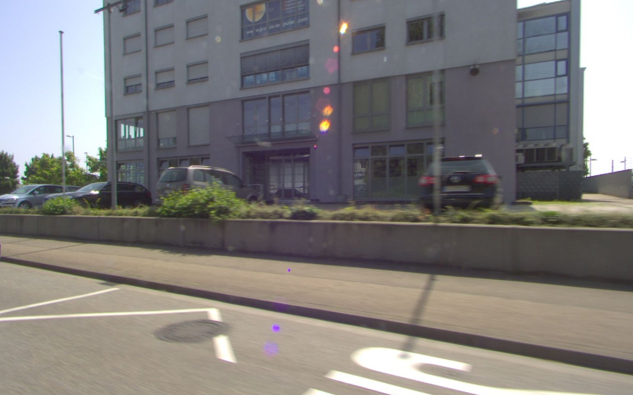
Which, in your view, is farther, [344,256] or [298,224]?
[298,224]

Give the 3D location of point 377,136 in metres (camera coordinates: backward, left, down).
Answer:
(-20.99, -3.35, -3.25)

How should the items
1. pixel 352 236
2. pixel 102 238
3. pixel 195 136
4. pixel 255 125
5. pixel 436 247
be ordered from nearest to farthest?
pixel 436 247, pixel 352 236, pixel 102 238, pixel 255 125, pixel 195 136

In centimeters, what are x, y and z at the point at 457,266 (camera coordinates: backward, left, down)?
(-725, -267, 127)

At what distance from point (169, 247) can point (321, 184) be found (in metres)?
12.5

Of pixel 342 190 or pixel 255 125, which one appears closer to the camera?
pixel 342 190

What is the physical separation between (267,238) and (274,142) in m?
14.8

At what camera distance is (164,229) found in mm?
11179

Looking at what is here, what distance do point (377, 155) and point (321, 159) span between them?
4765 mm

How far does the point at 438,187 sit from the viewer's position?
8.02m

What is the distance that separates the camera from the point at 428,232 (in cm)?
756

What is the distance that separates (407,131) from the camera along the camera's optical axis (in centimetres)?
2039

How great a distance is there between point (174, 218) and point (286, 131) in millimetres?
13509

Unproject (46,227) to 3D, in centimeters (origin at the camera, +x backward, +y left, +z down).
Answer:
(-1445, 1071, 114)

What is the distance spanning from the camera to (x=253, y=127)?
79.7 feet

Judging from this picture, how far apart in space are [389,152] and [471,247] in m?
14.2

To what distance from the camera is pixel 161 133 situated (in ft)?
90.0

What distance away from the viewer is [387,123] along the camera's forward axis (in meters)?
20.8

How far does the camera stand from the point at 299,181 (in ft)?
121

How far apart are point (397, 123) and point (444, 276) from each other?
578 inches

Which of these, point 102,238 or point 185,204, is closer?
point 185,204

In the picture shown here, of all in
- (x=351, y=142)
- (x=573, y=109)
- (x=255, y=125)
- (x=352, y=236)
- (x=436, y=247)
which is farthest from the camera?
(x=573, y=109)

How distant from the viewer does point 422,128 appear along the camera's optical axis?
20.1 meters
